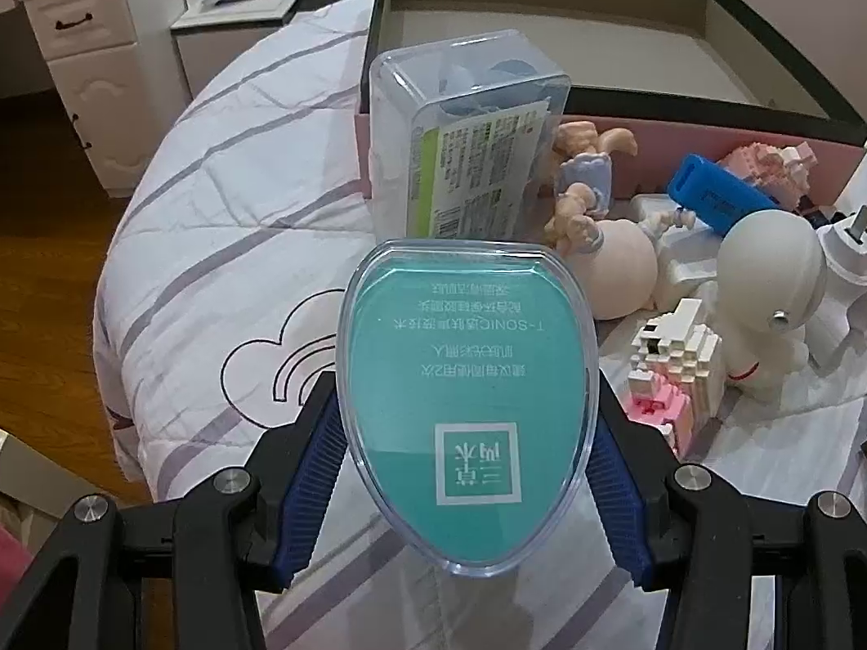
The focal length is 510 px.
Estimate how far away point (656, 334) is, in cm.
15.1
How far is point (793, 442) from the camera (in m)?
0.155
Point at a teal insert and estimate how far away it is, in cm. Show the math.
Position in the image: (466, 347)
Endpoints: (341, 408), (596, 408)
Span in the image = 596 - 341 = 255 px
Real span ≈ 5.0 cm
Distance from the camera = focal length * real span / span in the image = 510 * 5.0 / 255 = 10.0 cm
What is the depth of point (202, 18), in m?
0.992
